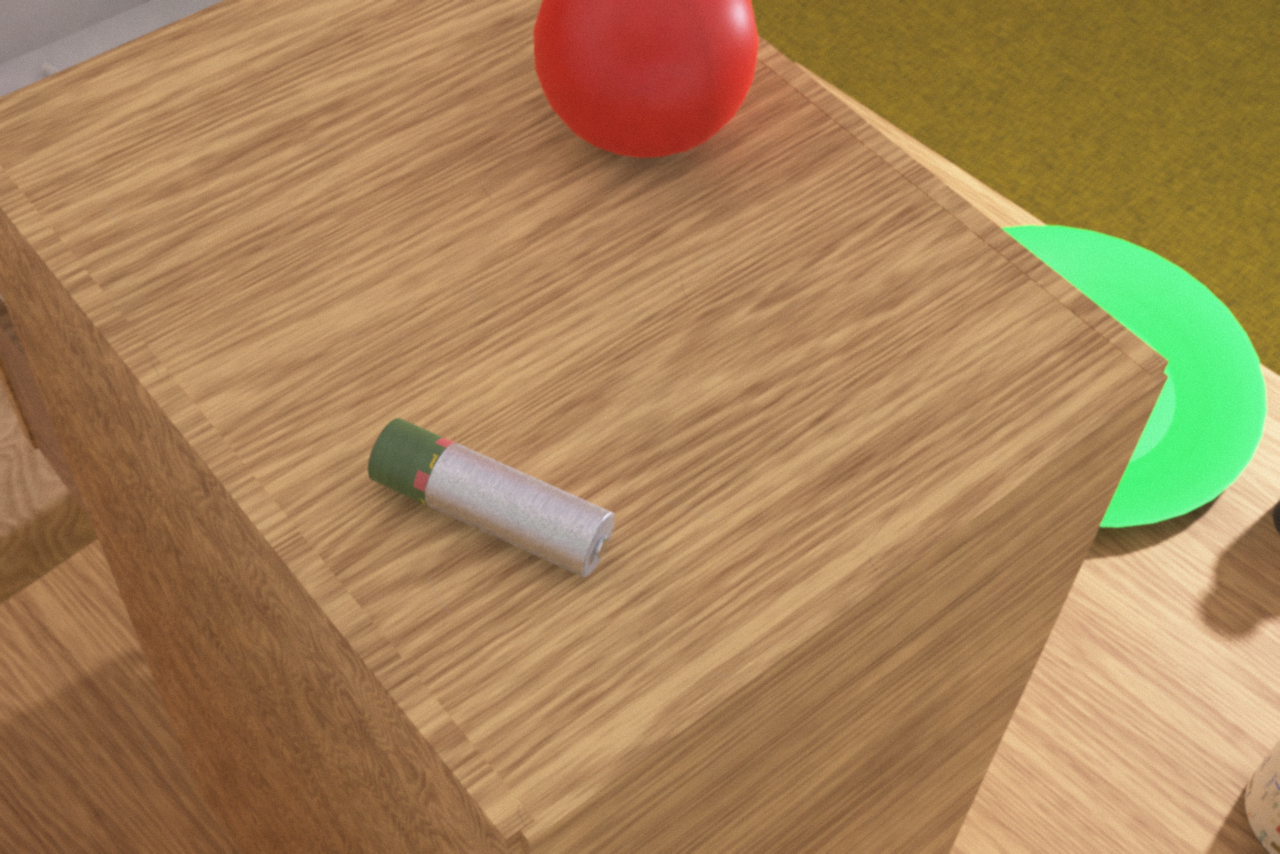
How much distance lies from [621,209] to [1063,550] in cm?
17.9

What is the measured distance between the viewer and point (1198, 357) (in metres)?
1.12

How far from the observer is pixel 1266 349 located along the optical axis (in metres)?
2.02

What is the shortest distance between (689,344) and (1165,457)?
67.2 centimetres

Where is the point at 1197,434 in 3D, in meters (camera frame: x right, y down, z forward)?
(0.362, 0.005, 1.084)

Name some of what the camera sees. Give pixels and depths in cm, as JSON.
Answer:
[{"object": "battery", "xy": [491, 496], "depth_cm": 43.1}]

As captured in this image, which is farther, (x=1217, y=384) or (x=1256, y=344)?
(x=1256, y=344)

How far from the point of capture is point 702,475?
18.06 inches

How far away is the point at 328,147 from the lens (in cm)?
53.1

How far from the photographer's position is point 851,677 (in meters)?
0.48

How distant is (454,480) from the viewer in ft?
1.42

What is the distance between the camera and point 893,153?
0.54m

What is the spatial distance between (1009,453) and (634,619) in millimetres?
119

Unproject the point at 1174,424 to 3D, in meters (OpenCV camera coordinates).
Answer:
(0.350, -0.002, 1.095)

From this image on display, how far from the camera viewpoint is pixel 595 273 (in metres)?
0.50

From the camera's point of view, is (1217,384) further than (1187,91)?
No

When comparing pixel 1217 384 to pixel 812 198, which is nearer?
pixel 812 198

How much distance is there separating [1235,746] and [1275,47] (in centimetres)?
167.6
